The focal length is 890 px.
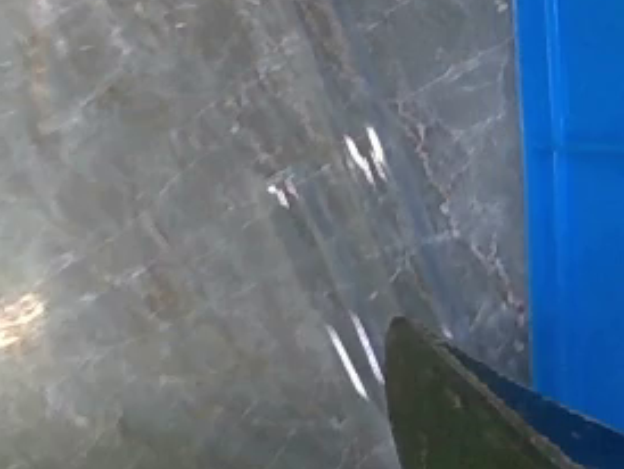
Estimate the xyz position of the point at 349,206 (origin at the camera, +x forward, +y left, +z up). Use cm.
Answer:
(24.8, -1.0, 0.8)

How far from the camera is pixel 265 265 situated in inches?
9.69

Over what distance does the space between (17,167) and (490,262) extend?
133mm

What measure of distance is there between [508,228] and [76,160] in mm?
121

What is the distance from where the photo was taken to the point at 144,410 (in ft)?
0.807

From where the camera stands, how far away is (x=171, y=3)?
0.234m

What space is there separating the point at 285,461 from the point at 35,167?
0.354 ft

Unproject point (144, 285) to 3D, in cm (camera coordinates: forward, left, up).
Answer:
(24.2, 4.6, -1.4)

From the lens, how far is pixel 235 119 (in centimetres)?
24.0

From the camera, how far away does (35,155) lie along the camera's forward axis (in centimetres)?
23.4

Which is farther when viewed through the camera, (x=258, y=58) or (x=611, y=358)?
(x=258, y=58)

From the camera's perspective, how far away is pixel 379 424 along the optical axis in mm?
256

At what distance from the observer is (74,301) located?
0.240 meters

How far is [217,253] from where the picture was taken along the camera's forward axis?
244 mm

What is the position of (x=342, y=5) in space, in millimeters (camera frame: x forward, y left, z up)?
(241, -8, 61)

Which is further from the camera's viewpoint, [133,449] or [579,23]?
[133,449]

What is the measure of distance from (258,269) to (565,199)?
8.1 centimetres

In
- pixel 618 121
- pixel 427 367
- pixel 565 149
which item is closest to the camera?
pixel 427 367

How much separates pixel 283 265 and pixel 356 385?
0.131 ft

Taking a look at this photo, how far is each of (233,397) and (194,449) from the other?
0.019 m

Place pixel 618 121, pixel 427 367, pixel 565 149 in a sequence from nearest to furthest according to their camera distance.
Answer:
pixel 427 367
pixel 618 121
pixel 565 149

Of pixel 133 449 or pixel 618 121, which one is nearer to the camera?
pixel 618 121

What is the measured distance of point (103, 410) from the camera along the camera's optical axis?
24.4 cm
